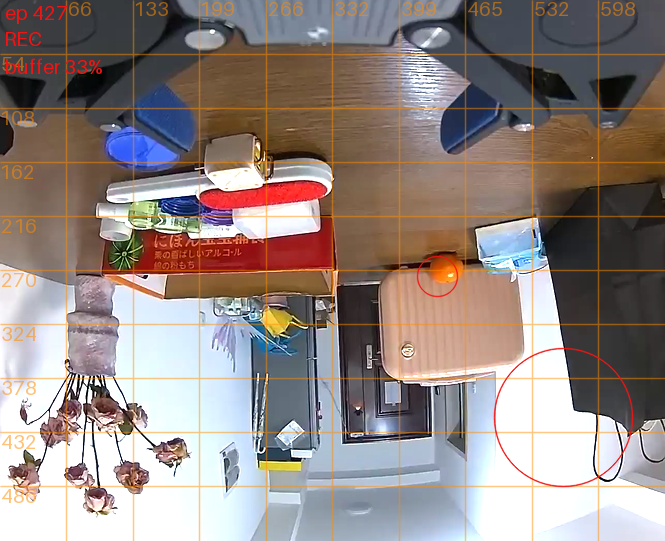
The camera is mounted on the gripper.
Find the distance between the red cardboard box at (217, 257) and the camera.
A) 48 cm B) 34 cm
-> A) 48 cm
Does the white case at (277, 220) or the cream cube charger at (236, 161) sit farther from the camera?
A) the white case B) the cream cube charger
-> A) the white case
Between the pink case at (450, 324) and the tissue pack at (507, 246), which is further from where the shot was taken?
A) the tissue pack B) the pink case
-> B) the pink case
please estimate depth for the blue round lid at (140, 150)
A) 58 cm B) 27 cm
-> B) 27 cm
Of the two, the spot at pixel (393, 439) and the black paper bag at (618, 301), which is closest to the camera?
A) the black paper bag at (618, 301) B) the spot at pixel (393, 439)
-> A) the black paper bag at (618, 301)
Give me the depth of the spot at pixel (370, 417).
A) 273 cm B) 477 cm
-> B) 477 cm
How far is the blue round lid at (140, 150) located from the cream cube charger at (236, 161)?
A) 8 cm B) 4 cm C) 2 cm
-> A) 8 cm
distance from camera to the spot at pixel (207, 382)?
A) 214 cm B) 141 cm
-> A) 214 cm
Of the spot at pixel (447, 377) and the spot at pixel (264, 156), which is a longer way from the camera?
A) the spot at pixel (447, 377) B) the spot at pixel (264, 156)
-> A) the spot at pixel (447, 377)
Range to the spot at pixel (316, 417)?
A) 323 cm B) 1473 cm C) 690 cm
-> A) 323 cm
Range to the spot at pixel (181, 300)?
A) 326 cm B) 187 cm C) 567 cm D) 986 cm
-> B) 187 cm
